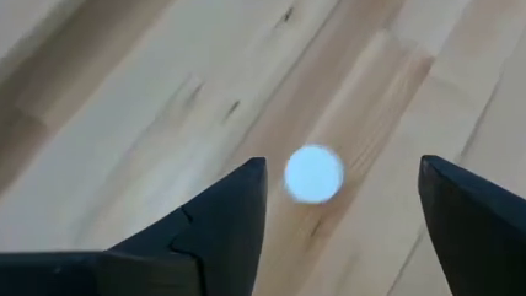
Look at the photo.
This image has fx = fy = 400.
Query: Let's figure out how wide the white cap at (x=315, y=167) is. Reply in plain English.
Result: It measures about 26 mm.
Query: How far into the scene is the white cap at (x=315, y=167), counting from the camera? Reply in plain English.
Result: Depth: 182 mm.
